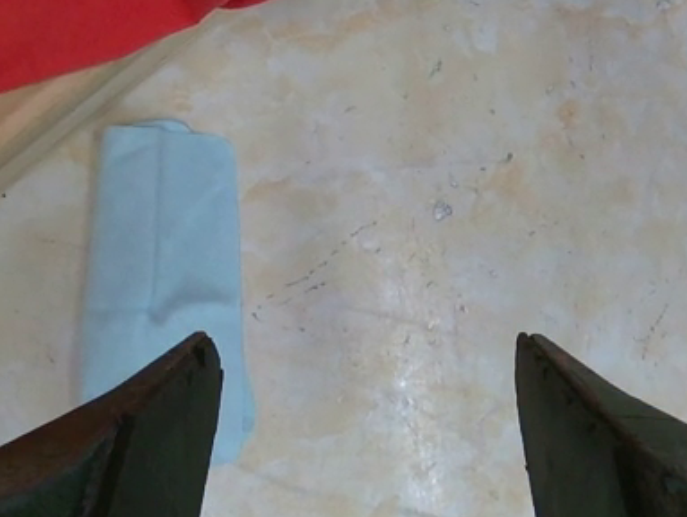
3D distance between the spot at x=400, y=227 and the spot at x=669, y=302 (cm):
15.2
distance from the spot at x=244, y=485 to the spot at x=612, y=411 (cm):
21.9
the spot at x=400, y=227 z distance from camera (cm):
31.4
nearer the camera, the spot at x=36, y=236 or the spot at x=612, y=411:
spot at x=612, y=411
